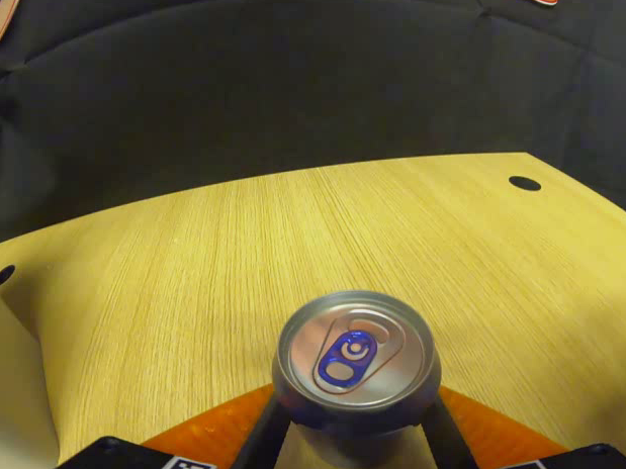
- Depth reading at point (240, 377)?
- 0.220 m
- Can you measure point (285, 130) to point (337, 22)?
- 0.197 m
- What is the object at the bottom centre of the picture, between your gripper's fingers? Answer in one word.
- Can
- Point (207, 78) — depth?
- 0.370 m
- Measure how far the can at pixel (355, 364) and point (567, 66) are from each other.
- 0.671 m
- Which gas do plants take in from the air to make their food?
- Plants take in carbon dioxide to make their food.
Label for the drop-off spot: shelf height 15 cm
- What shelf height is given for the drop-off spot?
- The shelf height given is 15 cm.
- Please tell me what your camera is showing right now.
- A silver drink can with a blue pull tab is between my orange and black gripper fingers, above a light wooden surface with a dark fabric-like backdrop behind it.
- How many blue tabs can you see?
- I can see one blue tab.
